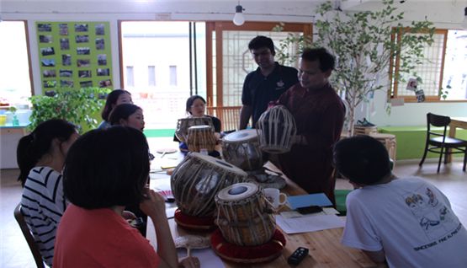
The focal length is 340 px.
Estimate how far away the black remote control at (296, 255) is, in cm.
117.2
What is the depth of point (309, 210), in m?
1.547
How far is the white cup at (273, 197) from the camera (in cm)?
158.7
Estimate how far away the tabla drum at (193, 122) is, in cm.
259.8
